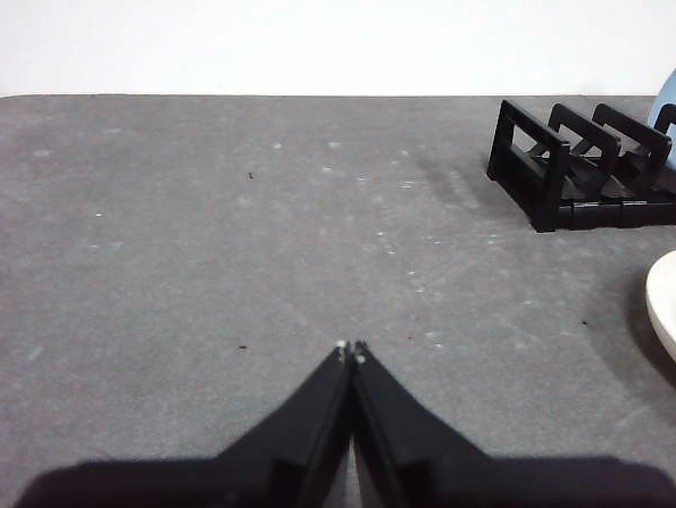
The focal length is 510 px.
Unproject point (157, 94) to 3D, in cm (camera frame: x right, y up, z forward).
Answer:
(-24.4, 21.5, 70.8)

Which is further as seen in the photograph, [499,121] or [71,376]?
[499,121]

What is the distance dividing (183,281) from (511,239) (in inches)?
10.15

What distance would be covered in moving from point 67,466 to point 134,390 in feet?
0.156

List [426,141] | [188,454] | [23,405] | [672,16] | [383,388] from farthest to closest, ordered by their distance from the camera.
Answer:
1. [672,16]
2. [426,141]
3. [23,405]
4. [188,454]
5. [383,388]

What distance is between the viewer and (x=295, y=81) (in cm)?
73.3

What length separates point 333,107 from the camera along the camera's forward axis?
0.695 m

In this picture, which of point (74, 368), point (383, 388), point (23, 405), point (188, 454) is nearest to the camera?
point (383, 388)

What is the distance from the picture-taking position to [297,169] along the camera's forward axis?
51.8 cm

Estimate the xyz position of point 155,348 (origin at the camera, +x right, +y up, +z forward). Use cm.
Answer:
(-10.5, -5.4, 30.0)

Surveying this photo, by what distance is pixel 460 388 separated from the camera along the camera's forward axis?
0.282 m

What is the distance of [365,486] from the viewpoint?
0.102m

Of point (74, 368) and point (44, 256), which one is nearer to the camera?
point (74, 368)

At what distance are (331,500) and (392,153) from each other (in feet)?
1.625

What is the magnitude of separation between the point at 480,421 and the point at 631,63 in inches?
29.74

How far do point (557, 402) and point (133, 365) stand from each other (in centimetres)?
23.2

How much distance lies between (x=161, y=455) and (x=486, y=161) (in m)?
0.442

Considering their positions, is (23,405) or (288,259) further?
(288,259)

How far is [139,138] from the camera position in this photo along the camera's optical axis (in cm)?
57.4

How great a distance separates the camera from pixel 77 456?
0.240 m

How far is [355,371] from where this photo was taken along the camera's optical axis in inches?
4.40

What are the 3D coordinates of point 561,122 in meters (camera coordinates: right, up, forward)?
(0.210, 0.124, 0.481)

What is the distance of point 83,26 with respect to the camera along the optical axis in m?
0.660
